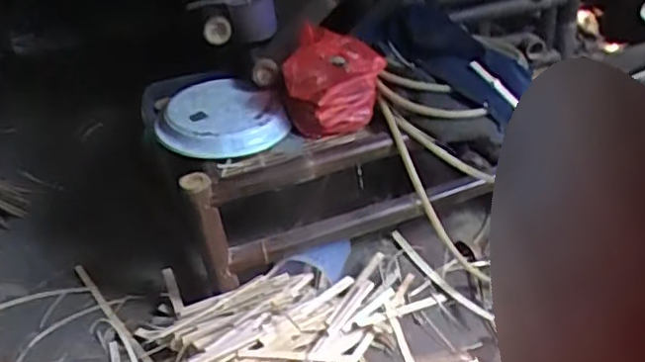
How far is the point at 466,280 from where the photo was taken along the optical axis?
1.69m

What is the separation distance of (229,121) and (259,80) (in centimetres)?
14.0

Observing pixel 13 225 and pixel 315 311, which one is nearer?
pixel 315 311

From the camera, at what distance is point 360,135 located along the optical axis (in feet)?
5.12

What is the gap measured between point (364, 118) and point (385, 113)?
0.06m

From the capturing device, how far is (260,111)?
1.59 meters

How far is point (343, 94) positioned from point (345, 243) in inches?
16.26

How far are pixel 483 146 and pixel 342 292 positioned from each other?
0.60m

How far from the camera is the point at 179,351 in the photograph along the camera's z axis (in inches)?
59.49

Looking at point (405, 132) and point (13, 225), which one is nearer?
point (405, 132)

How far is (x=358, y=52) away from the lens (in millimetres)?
1561

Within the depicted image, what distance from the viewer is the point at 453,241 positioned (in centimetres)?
179.7

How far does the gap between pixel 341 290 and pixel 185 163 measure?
513mm

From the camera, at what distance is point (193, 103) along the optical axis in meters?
1.58

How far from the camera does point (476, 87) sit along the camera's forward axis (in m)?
1.53

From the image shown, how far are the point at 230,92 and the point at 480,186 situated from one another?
2.337 feet

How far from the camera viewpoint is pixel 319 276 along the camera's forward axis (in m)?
1.67

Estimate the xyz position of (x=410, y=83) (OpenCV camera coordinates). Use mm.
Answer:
(222, -247, 1582)

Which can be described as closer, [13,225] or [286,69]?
[286,69]

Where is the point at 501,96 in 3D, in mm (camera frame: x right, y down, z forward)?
(440, -208, 1537)

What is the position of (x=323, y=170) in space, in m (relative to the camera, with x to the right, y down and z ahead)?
(0.004, -0.025, 1.528)
